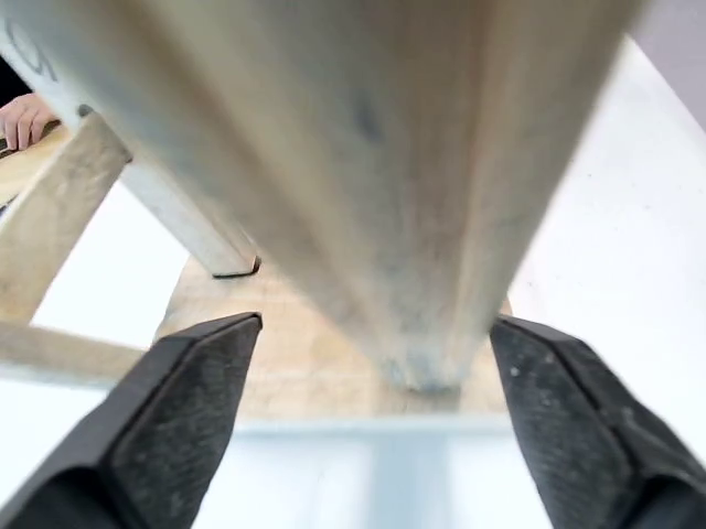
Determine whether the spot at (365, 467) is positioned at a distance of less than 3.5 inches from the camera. no
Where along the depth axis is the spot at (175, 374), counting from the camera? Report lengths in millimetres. 62 millimetres
